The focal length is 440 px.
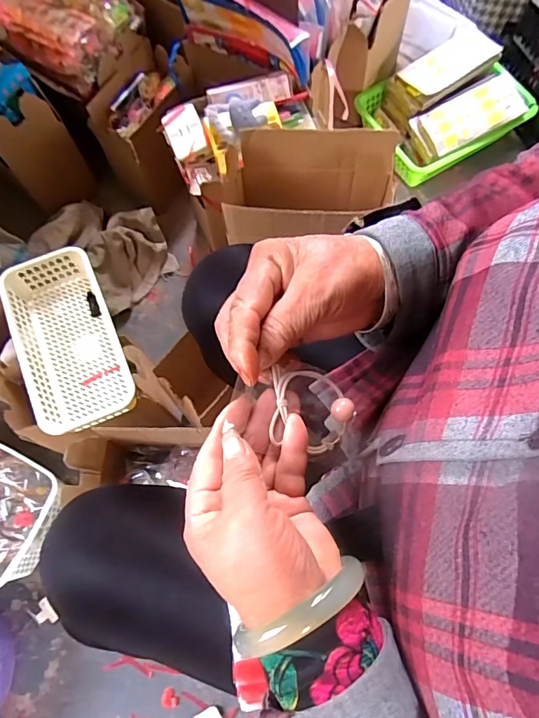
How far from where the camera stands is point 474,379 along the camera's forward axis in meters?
0.21

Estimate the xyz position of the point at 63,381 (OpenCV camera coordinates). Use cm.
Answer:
(-28.8, 4.3, 64.0)

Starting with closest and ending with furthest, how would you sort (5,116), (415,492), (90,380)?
(415,492), (90,380), (5,116)

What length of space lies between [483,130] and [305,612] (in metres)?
1.02

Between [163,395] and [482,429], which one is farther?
[163,395]

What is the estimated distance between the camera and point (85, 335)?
681 millimetres

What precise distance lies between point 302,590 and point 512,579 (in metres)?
0.09

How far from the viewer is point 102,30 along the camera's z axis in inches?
34.69

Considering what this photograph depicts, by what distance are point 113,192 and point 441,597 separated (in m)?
1.08

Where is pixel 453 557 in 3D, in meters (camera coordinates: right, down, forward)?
(0.078, 0.085, 0.168)

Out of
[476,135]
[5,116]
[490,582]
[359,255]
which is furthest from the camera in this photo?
[476,135]

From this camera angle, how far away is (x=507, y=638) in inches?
5.39

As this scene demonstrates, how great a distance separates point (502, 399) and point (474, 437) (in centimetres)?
2.1

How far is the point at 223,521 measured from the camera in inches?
7.99

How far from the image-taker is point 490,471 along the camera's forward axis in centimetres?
17.4

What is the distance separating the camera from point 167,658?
0.31 meters

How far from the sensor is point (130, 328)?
0.90 m

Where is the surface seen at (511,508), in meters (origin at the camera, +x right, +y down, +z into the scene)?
(0.093, 0.059, 0.155)

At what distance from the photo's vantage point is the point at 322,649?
179 mm

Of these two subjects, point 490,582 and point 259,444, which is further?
point 259,444

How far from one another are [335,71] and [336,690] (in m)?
0.97

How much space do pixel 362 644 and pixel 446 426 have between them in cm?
11.0

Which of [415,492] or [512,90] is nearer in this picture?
[415,492]
